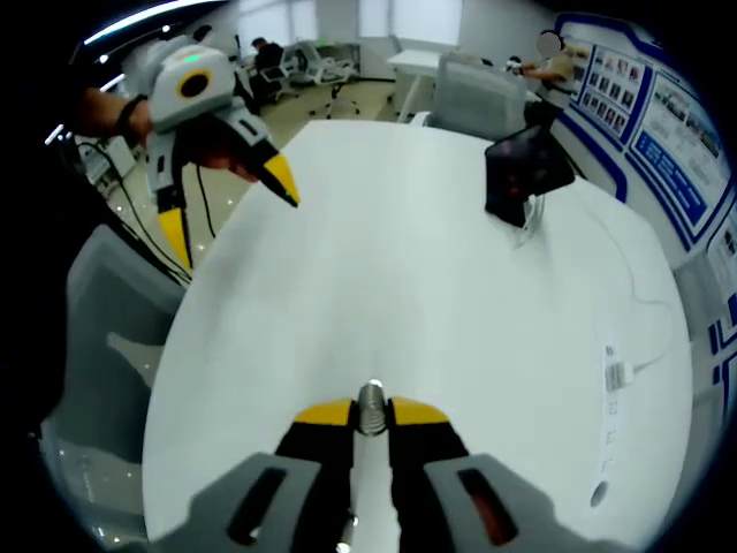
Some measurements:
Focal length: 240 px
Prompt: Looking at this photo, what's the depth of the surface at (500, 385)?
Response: 20.3 centimeters

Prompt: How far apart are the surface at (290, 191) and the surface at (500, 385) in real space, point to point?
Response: 26.3 centimeters

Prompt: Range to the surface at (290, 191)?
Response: 17.8 centimeters

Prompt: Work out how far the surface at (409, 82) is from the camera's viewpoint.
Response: 171.3 centimeters

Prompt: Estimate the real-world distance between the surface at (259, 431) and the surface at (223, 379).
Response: 6.6 centimeters

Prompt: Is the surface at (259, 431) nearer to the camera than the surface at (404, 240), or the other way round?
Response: the surface at (259, 431)

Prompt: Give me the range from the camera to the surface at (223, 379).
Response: 20.2 centimeters

